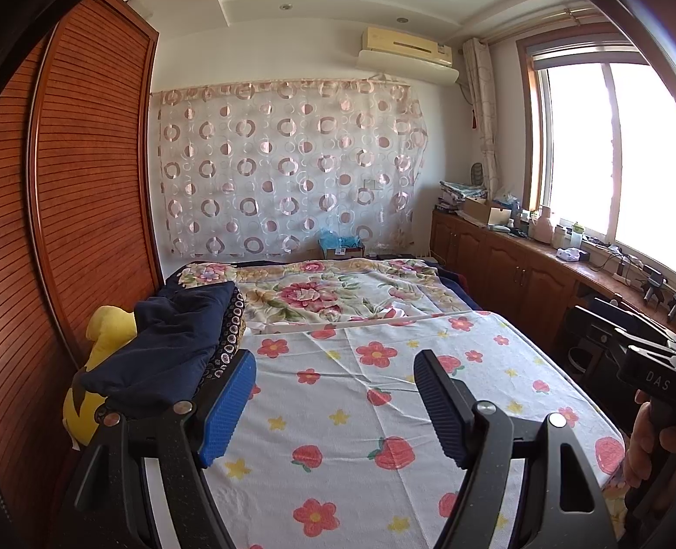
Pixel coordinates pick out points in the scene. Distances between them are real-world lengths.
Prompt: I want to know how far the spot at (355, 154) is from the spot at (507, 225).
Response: Around 1.262 m, point to point.

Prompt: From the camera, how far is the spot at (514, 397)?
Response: 0.303 m from the camera.

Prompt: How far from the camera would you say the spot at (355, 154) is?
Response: It's about 1.973 m away.

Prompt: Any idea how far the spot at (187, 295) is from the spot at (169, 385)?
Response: About 0.180 m, straight-line.

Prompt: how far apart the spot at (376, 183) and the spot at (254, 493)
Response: Somewhere around 2.152 m.

